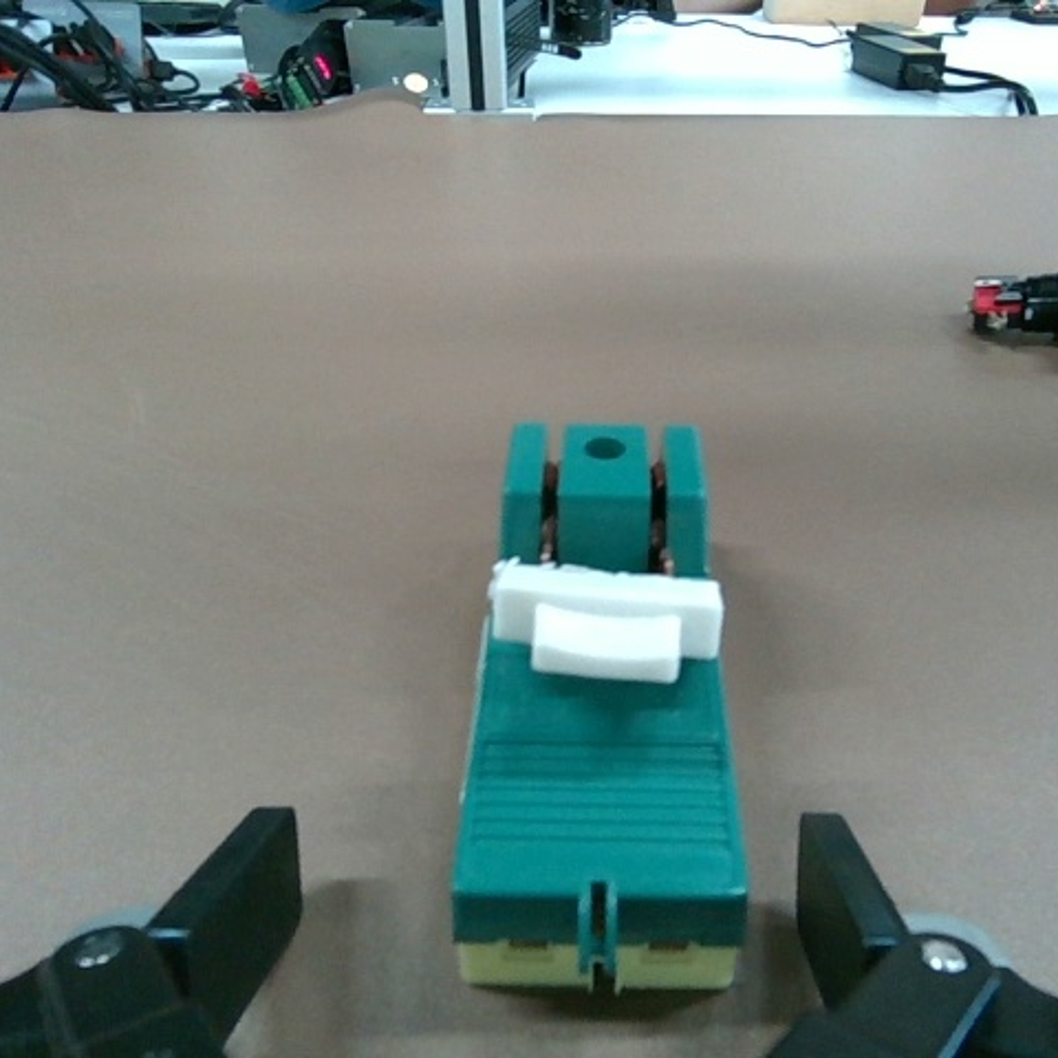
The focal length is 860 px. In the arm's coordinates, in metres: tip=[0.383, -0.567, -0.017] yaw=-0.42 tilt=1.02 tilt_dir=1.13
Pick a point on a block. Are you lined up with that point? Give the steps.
Block: pixel (600, 761)
Going straight down, the gripper lands at: (548, 861)
Error right in the picture ≈ 0.010 m
Error up in the picture ≈ -0.005 m (measured parallel to the ground, though from here the point appears above the landing spot)
Picture right, in the arm's axes = (cos(yaw), sin(yaw)) = (cos(-0.42), sin(-0.42)) = (0.913, -0.408)
Picture up, in the arm's axes = (-sin(yaw), cos(yaw)) = (0.408, 0.913)
Move = error right × picture right + error up × picture up = 0.010 × (0.913, -0.408) + (-0.005) × (0.408, 0.913) = (0.007, -0.009) m
New position = tip + move = (0.383, -0.567) + (0.007, -0.009) = (0.390, -0.576) m
Distance to move = √(0.007² + (-0.009)²) = 0.011 m
Lined up (within 0.02 m)? 0.011 < 0.02, so yes
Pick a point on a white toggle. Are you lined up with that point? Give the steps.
White toggle: pixel (609, 622)
Going straight down, the gripper lands at: (548, 861)
Error right in the picture ≈ 0.012 m
Error up in the picture ≈ 0.008 m
Picture right, in the arm's axes = (cos(yaw), sin(yaw)) = (cos(-0.42), sin(-0.42)) = (0.913, -0.408)
Picture up, in the arm's axes = (-sin(yaw), cos(yaw)) = (0.408, 0.913)
Move = error right × picture right + error up × picture up = 0.012 × (0.913, -0.408) + 0.008 × (0.408, 0.913) = (0.014, 0.002) m
New position = tip + move = (0.383, -0.567) + (0.014, 0.002) = (0.397, -0.565) m
Distance to move = √(0.014² + 0.002²) = 0.014 m
Lined up (within 0.02 m)? 0.014 < 0.02, so yes
